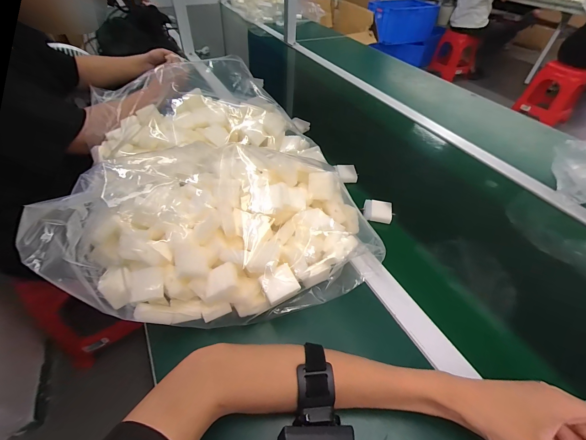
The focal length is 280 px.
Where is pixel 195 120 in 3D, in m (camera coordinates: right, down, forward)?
(-0.216, -0.221, 0.632)

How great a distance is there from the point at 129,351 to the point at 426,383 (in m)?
1.034

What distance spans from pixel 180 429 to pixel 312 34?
74.23 inches

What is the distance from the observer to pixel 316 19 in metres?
1.563

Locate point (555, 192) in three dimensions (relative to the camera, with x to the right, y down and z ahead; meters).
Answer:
(0.508, -0.053, 0.549)

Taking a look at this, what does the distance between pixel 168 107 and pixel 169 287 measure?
16.57 inches

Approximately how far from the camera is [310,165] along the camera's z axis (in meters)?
0.452

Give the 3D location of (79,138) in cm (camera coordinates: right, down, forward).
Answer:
(-41.7, -15.8, 55.3)

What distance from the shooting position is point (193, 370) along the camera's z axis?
281 millimetres

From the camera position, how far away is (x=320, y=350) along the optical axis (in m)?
0.306

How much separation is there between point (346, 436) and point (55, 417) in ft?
3.577

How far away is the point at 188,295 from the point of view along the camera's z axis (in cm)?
36.2

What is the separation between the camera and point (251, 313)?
13.92 inches

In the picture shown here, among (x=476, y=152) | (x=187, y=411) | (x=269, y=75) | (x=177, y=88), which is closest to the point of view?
(x=187, y=411)

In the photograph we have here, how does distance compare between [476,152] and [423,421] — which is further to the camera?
[476,152]

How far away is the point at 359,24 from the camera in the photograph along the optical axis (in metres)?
1.766

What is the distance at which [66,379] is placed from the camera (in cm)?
89.4

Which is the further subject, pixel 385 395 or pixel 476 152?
pixel 476 152

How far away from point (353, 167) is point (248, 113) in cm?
24.5

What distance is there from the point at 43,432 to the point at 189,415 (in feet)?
3.407

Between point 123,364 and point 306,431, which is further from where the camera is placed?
point 123,364

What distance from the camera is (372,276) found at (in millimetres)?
417

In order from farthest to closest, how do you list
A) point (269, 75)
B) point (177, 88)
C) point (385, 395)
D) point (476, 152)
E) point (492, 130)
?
point (269, 75), point (492, 130), point (476, 152), point (177, 88), point (385, 395)
